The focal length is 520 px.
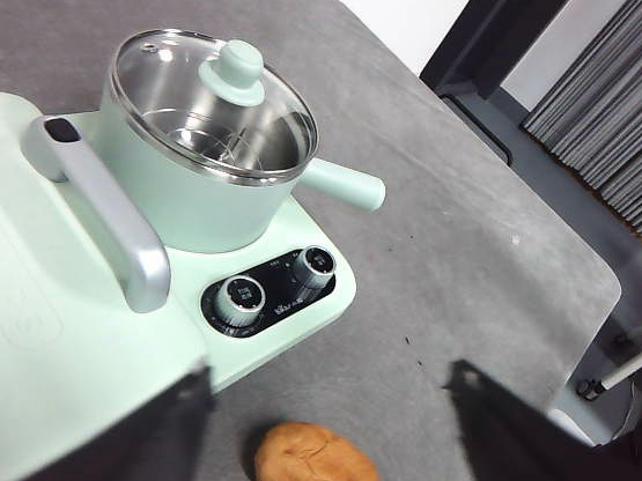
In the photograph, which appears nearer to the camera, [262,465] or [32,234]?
[32,234]

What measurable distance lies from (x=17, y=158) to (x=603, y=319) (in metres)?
0.744

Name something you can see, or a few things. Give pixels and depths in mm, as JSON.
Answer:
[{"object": "grey table", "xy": [474, 241], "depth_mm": 725}, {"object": "potato", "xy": [318, 475], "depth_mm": 347}]

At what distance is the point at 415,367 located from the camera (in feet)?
1.697

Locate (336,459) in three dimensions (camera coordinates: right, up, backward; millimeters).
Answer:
(10, -151, -359)

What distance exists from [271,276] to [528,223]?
55.6 cm

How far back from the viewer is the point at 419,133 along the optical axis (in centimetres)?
86.0

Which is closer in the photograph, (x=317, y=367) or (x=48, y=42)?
(x=317, y=367)

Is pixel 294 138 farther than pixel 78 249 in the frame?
Yes

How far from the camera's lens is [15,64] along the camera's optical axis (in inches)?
20.72

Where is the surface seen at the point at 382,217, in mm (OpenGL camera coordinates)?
(77, 28, -657)

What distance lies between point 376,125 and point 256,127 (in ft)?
1.391

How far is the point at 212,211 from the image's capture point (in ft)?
1.226

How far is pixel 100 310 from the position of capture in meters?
0.305

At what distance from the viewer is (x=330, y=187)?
455 millimetres

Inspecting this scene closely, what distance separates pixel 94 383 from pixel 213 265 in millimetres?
146

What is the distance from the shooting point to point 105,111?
363 mm

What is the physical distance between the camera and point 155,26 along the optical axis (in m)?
0.690
